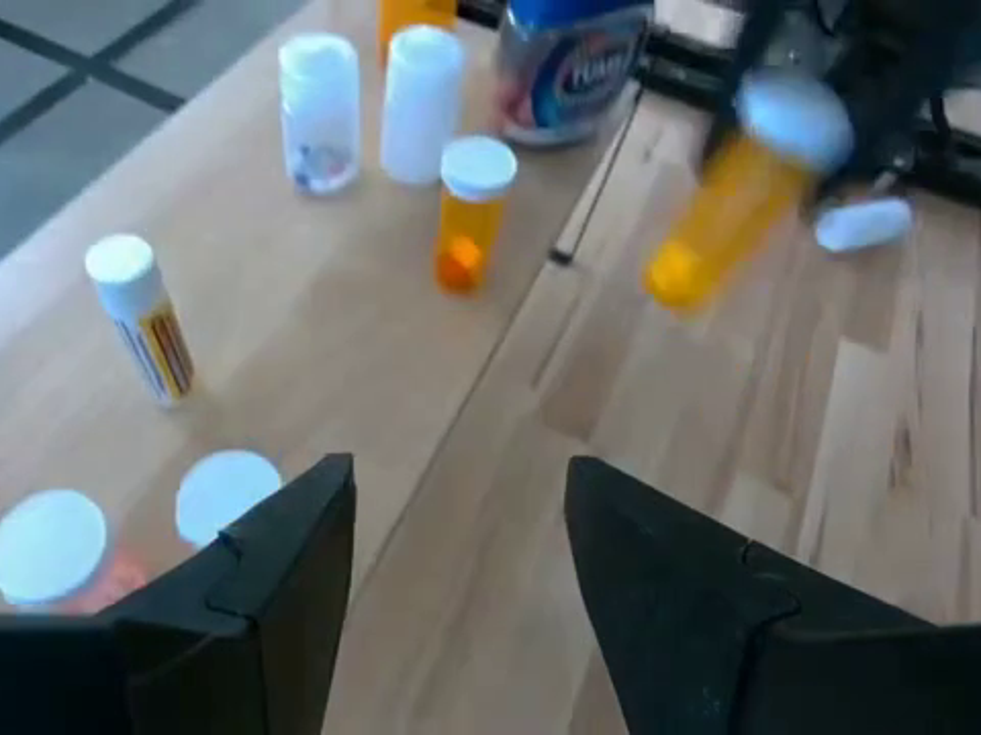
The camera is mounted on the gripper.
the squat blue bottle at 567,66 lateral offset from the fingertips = Right 5.7 centimetres
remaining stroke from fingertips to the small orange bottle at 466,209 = 15.1 centimetres
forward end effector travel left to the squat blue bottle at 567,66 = 22.2 centimetres
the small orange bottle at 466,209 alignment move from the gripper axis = Right 0.9 centimetres, up 2.9 centimetres
